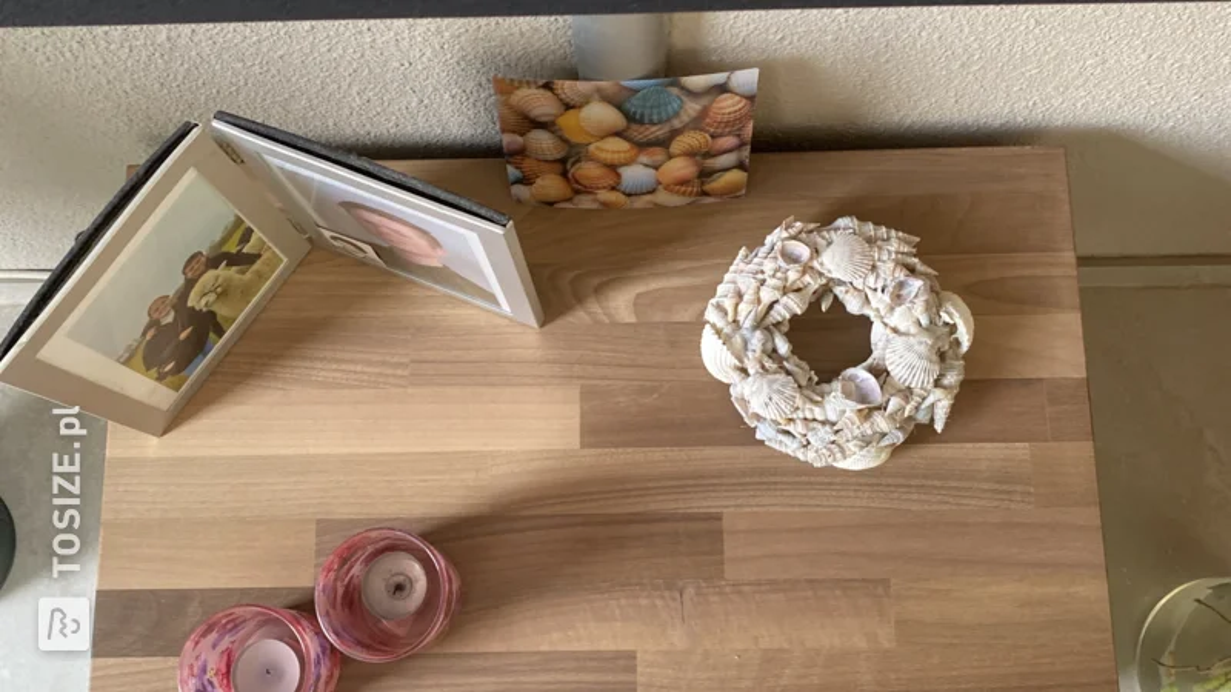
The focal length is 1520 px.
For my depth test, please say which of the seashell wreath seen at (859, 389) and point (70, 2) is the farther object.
That's the seashell wreath seen at (859, 389).
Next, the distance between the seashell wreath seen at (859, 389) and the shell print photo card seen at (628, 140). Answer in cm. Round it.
Close to 20 cm.
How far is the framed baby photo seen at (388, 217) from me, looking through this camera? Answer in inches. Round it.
Around 33 in.
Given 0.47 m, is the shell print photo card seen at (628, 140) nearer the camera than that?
nope
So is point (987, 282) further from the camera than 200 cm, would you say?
nope
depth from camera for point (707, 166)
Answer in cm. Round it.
About 92 cm from the camera.
